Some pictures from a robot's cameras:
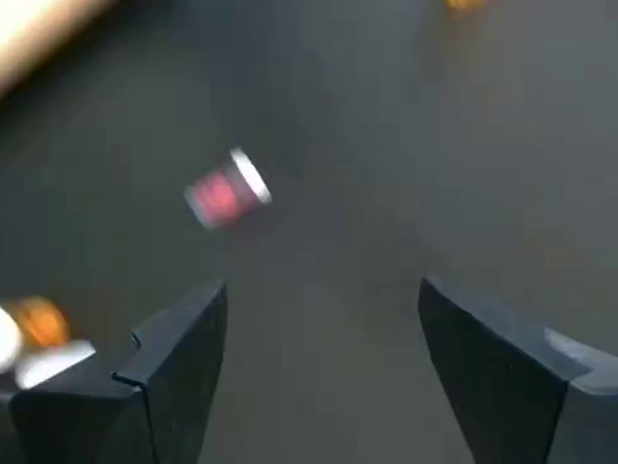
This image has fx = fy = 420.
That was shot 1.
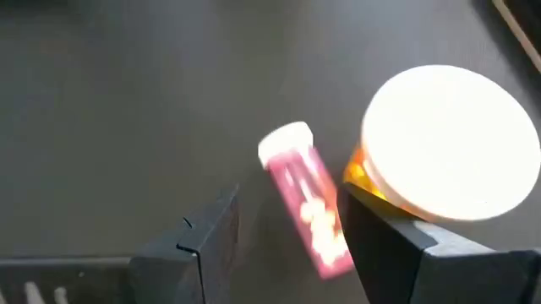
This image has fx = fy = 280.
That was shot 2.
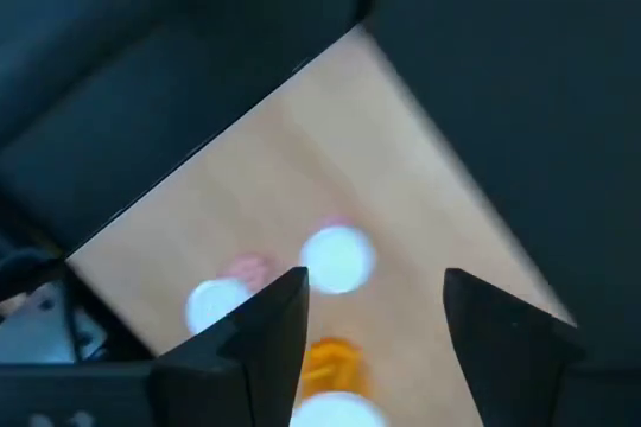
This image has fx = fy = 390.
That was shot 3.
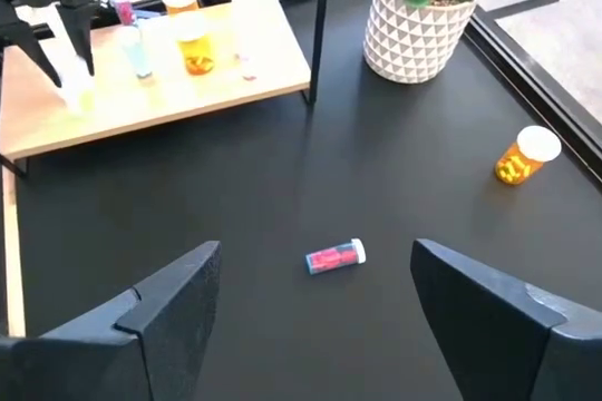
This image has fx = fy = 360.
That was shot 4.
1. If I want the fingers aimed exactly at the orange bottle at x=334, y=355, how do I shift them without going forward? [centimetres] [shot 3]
1.5 left and 9.1 down
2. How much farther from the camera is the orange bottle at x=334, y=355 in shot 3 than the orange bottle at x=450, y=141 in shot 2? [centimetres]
13.6
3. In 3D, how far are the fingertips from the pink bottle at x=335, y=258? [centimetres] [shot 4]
29.4
